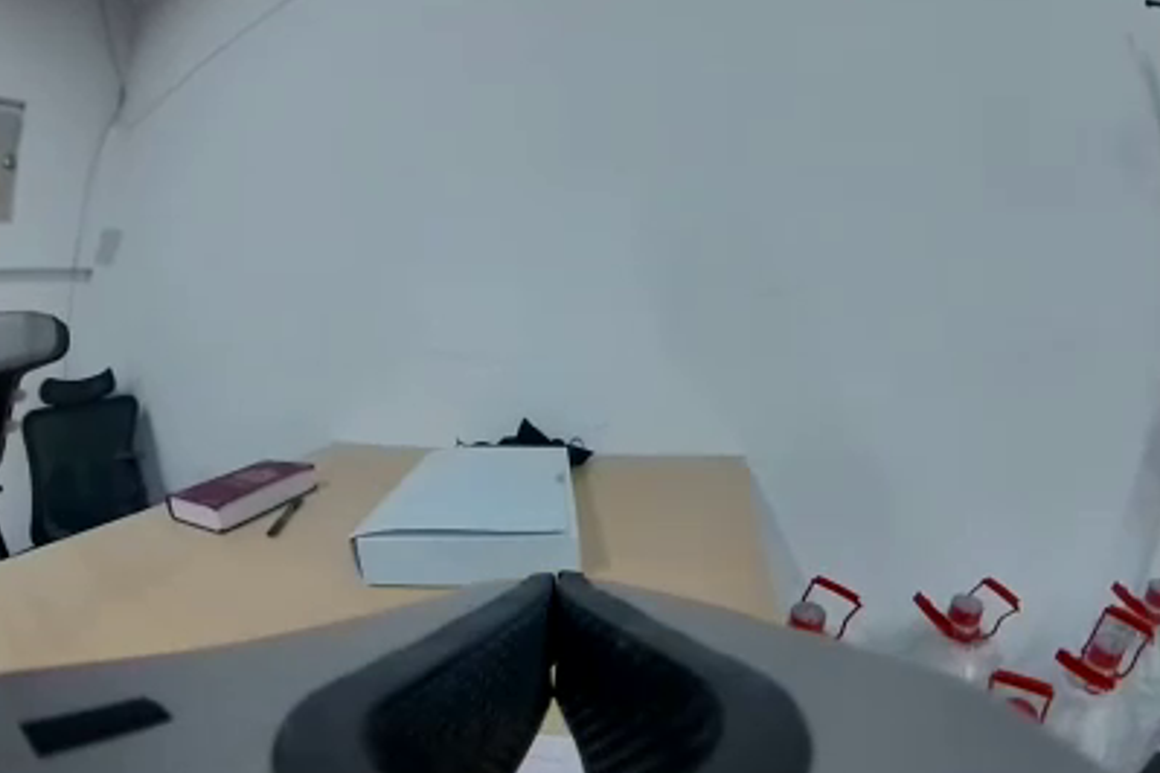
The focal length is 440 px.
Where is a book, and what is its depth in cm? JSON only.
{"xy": [219, 504], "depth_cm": 54.7}
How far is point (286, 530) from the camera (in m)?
0.564
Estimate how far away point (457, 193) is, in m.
0.889
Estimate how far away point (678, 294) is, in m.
0.780
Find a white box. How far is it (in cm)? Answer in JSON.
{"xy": [478, 515], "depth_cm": 45.7}
